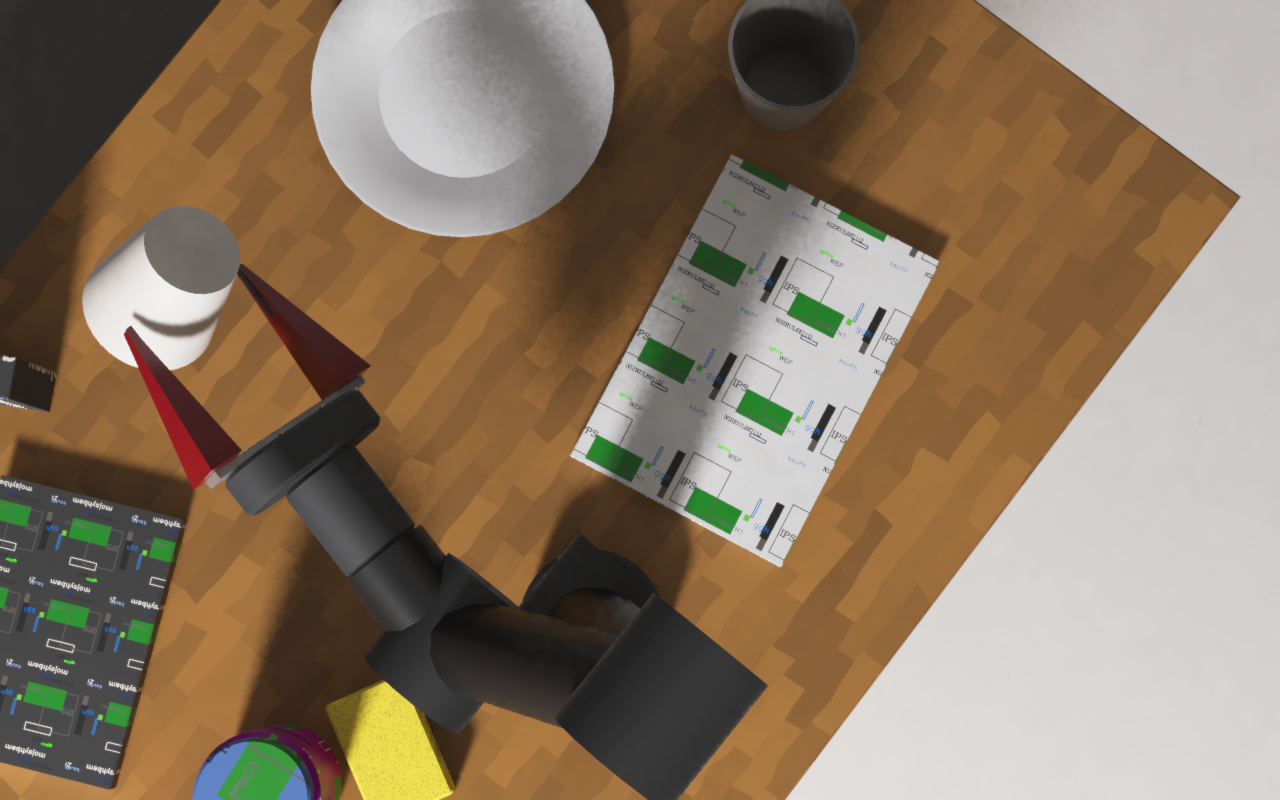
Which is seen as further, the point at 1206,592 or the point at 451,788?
the point at 1206,592

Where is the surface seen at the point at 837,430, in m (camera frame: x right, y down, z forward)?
(0.138, 0.021, 1.349)

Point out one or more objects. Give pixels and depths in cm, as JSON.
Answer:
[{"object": "book", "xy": [755, 360], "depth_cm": 135.5}, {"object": "cup", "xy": [791, 58], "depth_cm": 138.5}]

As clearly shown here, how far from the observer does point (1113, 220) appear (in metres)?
1.37

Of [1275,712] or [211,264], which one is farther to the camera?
[1275,712]

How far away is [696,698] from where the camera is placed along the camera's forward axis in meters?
0.95

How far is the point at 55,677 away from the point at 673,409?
466 millimetres

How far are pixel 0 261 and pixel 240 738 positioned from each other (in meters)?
0.98

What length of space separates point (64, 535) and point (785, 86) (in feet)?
1.97

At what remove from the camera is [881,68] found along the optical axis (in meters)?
1.39

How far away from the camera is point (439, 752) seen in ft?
4.34

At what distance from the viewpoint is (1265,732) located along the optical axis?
7.092 feet

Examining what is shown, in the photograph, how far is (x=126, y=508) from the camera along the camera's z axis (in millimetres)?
1341

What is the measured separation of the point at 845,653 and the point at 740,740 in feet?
0.31

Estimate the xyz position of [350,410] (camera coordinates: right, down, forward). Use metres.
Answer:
(-0.178, 0.006, 1.183)

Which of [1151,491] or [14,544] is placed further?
[1151,491]

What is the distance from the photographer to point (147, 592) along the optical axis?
133.5 centimetres

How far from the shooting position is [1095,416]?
2201 mm
